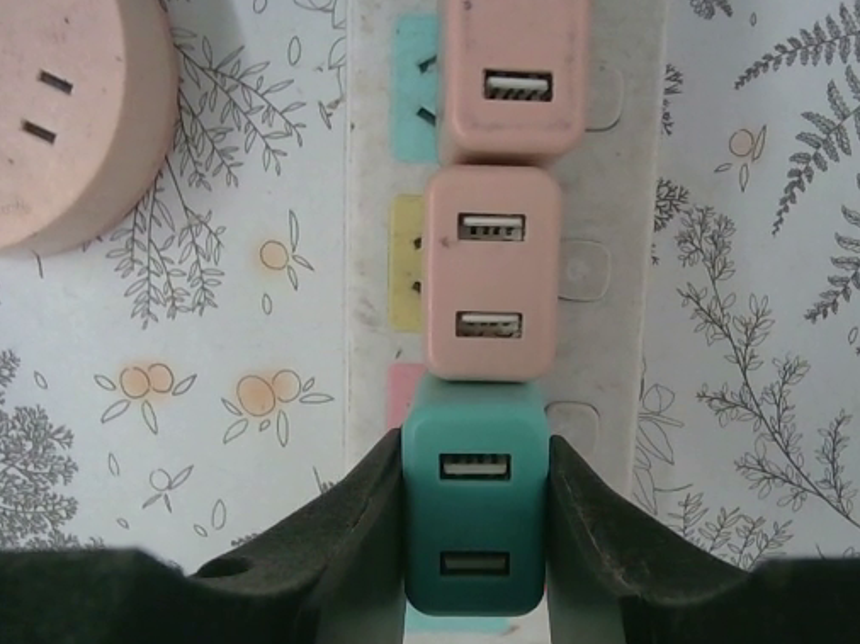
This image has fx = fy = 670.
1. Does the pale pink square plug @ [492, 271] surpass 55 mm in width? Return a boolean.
False
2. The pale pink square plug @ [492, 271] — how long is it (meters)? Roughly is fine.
Probably 0.04 m.
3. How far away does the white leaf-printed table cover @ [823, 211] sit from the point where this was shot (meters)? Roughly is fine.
Looks like 0.20 m.
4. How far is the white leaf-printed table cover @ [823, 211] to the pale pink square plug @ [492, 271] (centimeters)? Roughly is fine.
It comes to 13 cm.
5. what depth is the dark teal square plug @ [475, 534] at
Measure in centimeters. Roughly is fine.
12 cm.
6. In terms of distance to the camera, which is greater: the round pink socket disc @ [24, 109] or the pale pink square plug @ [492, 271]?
The more distant is the round pink socket disc.
